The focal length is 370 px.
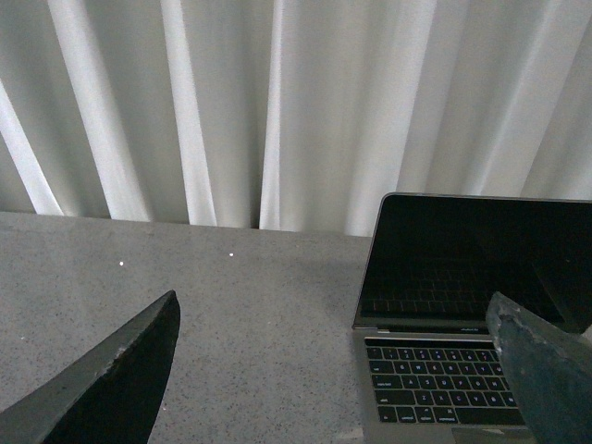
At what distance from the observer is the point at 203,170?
592 mm

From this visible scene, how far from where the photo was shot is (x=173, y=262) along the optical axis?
57.6 centimetres

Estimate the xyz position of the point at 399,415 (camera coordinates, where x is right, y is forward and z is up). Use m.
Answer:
(0.104, 0.370, -0.189)

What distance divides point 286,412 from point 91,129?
0.508 meters

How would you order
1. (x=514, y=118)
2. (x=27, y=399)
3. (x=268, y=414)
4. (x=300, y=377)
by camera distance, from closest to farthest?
(x=27, y=399)
(x=268, y=414)
(x=300, y=377)
(x=514, y=118)

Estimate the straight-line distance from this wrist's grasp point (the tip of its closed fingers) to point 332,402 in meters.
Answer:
0.327

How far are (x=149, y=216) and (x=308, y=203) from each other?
11.54 inches

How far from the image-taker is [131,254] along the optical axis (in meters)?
0.589

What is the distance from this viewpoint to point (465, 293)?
0.419 meters

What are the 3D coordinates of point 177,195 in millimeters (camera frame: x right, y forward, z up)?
(-217, 676, 59)

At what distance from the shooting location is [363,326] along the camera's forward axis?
1.530 ft

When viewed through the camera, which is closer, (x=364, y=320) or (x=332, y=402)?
(x=332, y=402)

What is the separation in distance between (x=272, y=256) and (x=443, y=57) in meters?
0.376

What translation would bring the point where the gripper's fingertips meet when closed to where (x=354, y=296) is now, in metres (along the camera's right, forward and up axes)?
(0.076, 0.426, -0.076)

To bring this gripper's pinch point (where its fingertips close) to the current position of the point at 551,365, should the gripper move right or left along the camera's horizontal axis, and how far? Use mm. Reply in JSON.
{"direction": "right", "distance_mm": 45}

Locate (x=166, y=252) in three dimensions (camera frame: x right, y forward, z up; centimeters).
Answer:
(-20.8, 59.7, -4.0)

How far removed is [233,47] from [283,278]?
1.104 ft

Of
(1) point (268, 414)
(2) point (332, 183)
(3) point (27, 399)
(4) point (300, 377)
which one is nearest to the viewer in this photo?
(3) point (27, 399)

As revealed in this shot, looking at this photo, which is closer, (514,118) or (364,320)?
(364,320)

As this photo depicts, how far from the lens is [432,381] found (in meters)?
0.406

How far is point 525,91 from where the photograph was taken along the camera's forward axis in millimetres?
497

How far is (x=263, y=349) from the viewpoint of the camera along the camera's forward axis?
17.40 inches

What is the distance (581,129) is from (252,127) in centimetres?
50.2

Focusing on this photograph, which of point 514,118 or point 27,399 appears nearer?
point 27,399

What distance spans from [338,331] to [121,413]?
1.373 feet

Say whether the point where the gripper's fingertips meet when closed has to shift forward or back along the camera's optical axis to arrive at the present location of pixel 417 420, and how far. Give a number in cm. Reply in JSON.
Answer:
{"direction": "forward", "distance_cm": 26.5}

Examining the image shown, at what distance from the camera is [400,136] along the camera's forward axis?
542 mm
